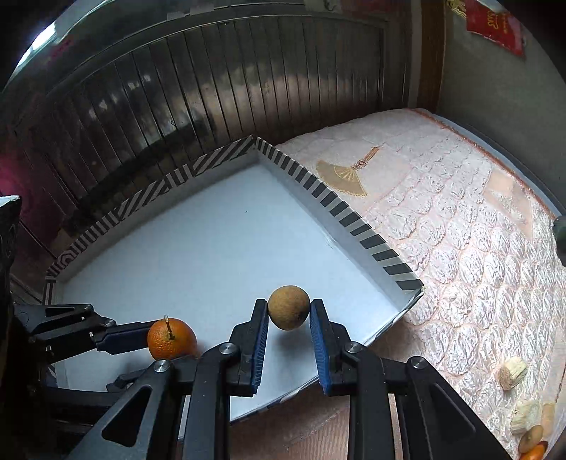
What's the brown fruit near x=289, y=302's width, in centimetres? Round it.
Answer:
2
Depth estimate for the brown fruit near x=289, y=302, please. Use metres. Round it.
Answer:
0.12
